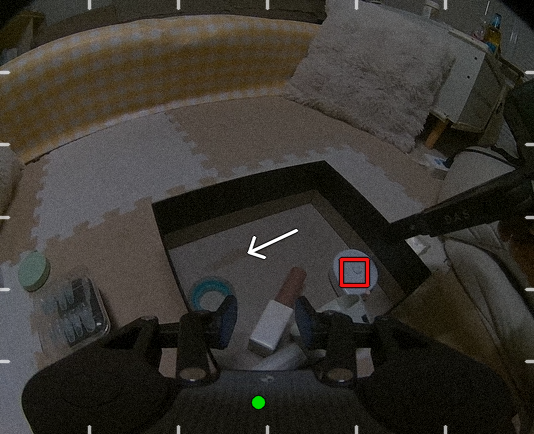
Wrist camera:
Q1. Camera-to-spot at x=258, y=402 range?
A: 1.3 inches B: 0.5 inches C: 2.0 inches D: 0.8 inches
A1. C: 2.0 inches

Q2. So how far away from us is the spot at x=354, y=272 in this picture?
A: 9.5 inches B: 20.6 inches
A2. A: 9.5 inches

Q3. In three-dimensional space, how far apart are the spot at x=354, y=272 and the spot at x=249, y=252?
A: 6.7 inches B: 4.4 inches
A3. B: 4.4 inches

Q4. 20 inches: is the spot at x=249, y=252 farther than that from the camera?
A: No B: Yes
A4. A: No

